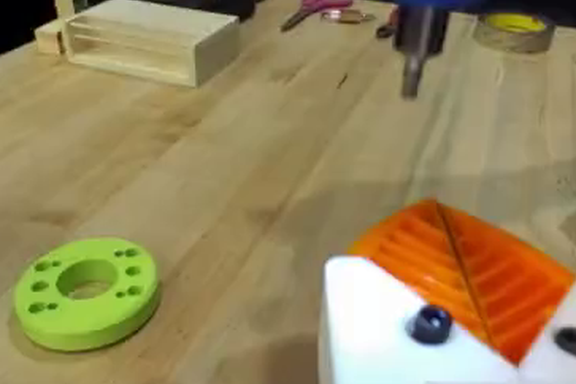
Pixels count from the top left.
[request] The wooden box @ 142,38: how long? [cm]
[reply] 21.1 centimetres
[request] Tell me how far into the scene the green holed disc sits, measured from the camera. [cm]
[reply] 38.5 centimetres
